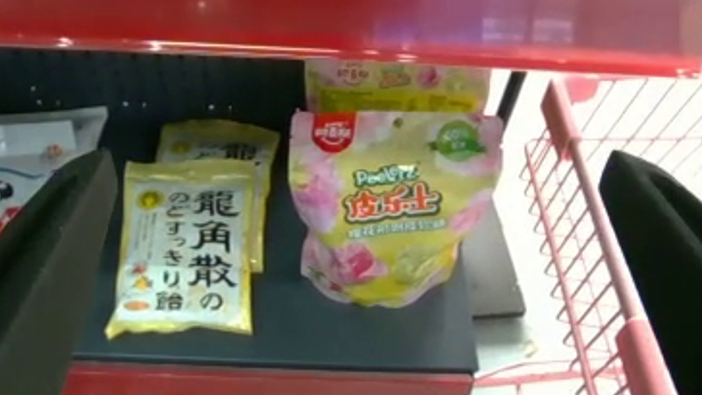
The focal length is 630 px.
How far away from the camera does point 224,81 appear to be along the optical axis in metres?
0.69

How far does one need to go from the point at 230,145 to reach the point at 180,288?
17.9 centimetres

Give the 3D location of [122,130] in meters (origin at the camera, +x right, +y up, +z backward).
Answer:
(-0.269, 0.078, -0.712)

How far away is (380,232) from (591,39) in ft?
1.02

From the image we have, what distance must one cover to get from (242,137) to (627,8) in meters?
0.50

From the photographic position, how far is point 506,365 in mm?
1106

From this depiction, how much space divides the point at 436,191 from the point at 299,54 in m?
0.30

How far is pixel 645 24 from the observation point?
0.26 meters

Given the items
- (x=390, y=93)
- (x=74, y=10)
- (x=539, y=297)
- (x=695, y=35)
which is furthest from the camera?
(x=539, y=297)

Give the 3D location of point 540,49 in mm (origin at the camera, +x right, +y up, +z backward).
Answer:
(76, 61, -263)

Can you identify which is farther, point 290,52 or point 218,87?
point 218,87

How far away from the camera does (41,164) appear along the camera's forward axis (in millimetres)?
616

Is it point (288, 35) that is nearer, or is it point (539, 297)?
point (288, 35)

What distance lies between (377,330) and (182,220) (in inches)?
8.63

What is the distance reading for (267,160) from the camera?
0.68m

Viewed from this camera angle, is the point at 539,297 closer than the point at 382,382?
No

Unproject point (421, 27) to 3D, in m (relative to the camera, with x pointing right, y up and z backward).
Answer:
(0.027, 0.068, -0.254)

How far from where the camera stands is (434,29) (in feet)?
0.83

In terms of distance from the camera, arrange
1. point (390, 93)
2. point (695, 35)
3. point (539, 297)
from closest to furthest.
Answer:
1. point (695, 35)
2. point (390, 93)
3. point (539, 297)

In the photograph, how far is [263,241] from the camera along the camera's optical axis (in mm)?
651

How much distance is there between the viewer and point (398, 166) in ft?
1.70

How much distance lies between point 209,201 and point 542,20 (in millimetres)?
441

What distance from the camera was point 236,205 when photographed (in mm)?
631
